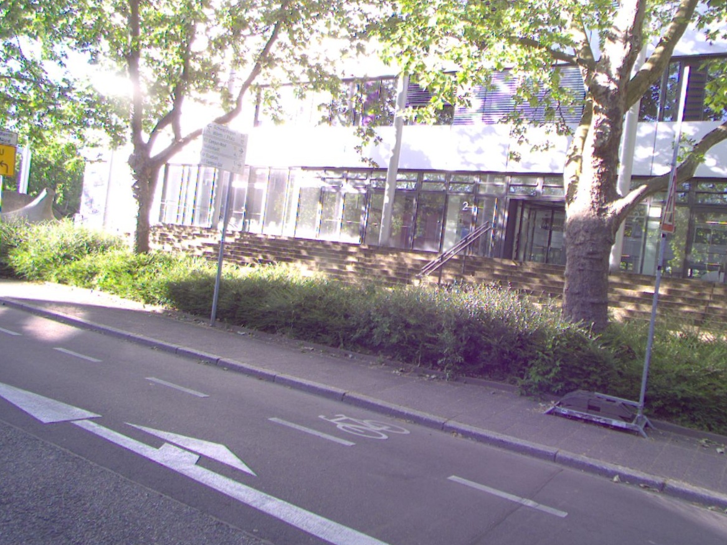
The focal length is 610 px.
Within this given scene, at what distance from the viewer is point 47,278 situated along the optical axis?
15012 millimetres

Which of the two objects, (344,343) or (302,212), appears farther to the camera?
(302,212)

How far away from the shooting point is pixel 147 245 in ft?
47.0

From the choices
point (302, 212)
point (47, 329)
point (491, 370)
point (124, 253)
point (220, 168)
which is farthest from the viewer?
point (302, 212)

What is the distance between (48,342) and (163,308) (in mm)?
4002

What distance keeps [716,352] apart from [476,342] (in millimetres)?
3214

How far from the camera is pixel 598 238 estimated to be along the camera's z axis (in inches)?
330

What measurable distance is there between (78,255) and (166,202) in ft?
62.7

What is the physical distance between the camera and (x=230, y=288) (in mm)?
12268

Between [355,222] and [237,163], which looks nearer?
[237,163]

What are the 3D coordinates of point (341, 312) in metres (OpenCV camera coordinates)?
(-0.36, 0.65, 10.49)

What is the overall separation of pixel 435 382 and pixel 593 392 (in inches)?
84.3

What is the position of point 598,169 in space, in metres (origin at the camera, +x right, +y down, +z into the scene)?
(3.29, -1.39, 8.44)

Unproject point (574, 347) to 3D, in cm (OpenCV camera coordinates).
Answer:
(284, 97, 810)

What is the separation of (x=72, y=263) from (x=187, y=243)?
346 inches

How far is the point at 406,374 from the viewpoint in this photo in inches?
353

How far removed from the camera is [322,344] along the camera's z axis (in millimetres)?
10398

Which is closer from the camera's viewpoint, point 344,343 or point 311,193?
point 344,343

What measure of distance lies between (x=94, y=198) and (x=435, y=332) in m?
32.8

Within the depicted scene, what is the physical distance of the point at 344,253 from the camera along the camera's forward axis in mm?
20302

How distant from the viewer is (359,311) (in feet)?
32.7

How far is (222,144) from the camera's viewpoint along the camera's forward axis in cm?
1114

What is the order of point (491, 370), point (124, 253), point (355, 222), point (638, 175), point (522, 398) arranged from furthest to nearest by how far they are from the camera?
point (355, 222)
point (638, 175)
point (124, 253)
point (491, 370)
point (522, 398)
